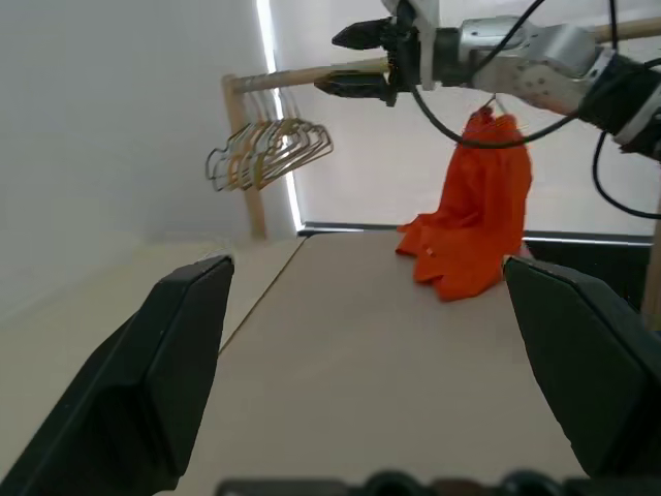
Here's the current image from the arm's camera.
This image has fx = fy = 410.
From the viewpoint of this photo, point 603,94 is fourteen inches away.
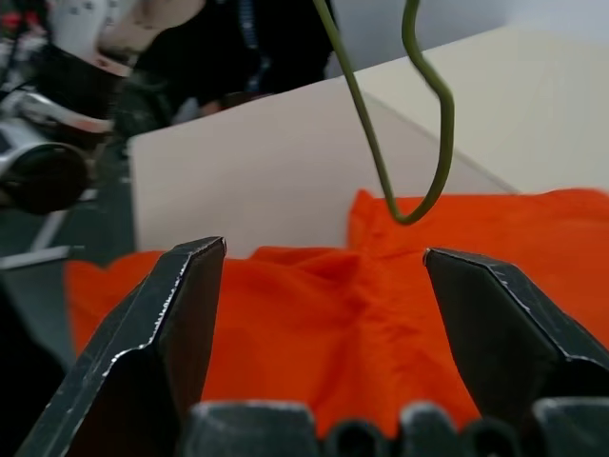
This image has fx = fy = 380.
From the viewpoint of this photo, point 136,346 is two inches away.
